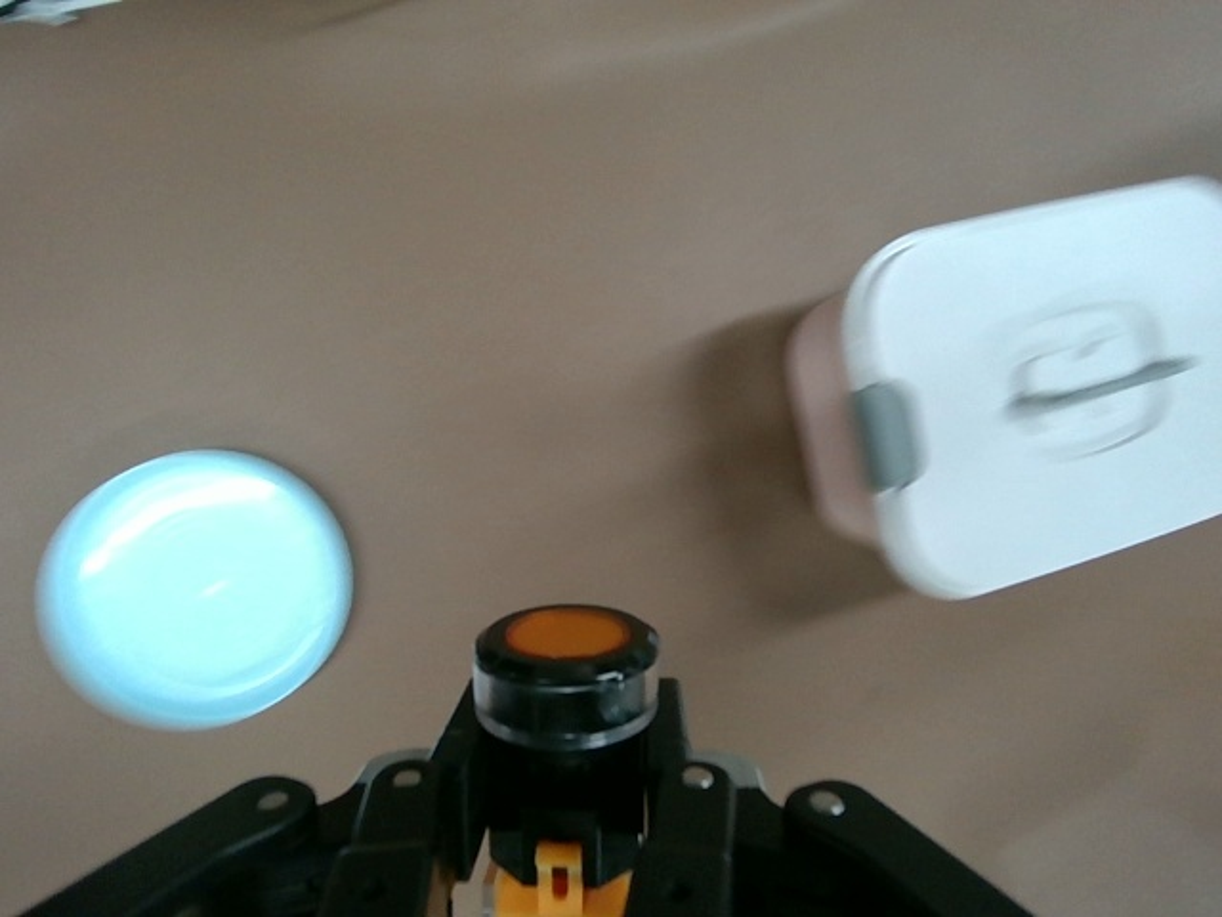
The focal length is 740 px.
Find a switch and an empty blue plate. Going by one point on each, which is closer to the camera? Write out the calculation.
Switch: pixel (566, 671), depth ≈ 13.0 cm
Empty blue plate: pixel (189, 587), depth ≈ 50.9 cm
Compare the depths: 13.0 < 50.9
Closer to the camera: switch
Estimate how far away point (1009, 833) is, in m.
0.672
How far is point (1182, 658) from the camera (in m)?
0.708
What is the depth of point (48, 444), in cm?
49.2
